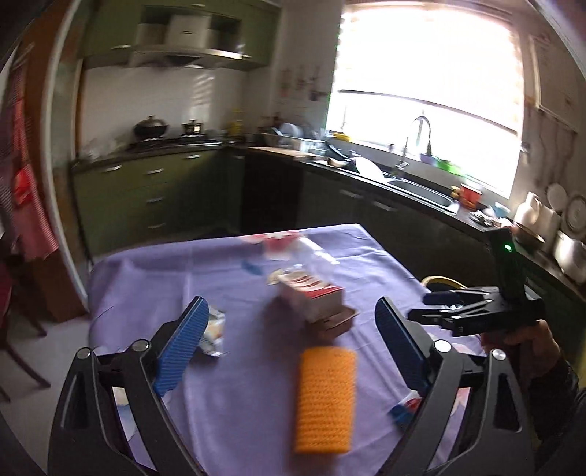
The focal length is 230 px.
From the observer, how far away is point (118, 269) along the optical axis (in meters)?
0.323

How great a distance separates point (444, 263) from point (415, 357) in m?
0.907

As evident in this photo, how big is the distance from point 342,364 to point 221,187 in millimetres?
1834

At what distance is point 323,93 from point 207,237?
1.577 metres

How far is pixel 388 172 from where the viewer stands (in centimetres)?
130.8

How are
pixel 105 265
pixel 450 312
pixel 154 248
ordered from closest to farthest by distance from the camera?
pixel 450 312 → pixel 105 265 → pixel 154 248

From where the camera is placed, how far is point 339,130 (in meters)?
1.614

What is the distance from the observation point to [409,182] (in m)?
1.159

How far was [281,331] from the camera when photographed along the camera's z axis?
0.306m

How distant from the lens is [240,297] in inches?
14.02

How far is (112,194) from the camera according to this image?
3.975 ft

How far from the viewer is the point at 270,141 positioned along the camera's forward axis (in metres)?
1.655

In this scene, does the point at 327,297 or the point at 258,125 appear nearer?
the point at 327,297

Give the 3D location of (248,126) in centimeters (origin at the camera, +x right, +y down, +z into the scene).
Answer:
(-44.3, -115.7, 207.7)

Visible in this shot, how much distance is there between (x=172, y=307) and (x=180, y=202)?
1.556 m

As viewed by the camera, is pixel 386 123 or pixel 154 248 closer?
pixel 154 248

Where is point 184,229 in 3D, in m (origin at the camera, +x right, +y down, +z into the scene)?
(-0.901, -0.091, 1.756)

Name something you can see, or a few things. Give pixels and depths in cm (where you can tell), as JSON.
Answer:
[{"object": "brown box", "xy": [335, 322], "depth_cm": 28.5}, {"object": "orange ribbed foam sleeve", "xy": [326, 399], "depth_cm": 19.5}, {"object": "clear plastic bottle", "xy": [315, 260]}, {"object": "crumpled wrapper", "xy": [212, 329]}, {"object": "sink counter", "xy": [421, 186], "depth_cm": 113.0}, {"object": "purple cloth", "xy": [226, 286], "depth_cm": 37.4}]
